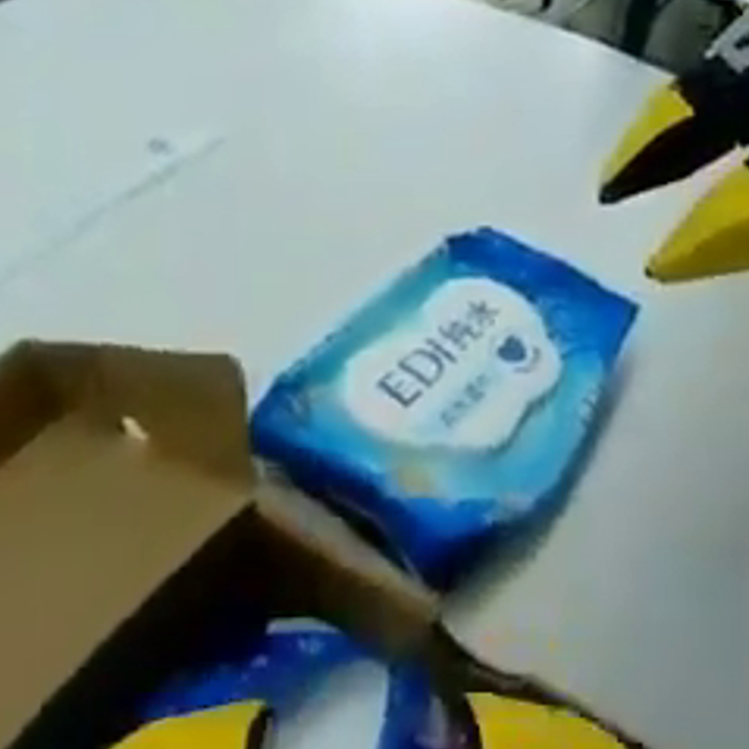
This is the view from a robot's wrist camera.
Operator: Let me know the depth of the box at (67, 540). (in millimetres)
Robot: The box at (67, 540) sits about 201 mm away.
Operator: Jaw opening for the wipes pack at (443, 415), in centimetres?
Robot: Around 11.6 cm across.
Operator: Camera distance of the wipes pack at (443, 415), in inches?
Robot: Roughly 10.5 in from the viewpoint.
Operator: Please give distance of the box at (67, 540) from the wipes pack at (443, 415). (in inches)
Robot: The distance is about 6.0 in.
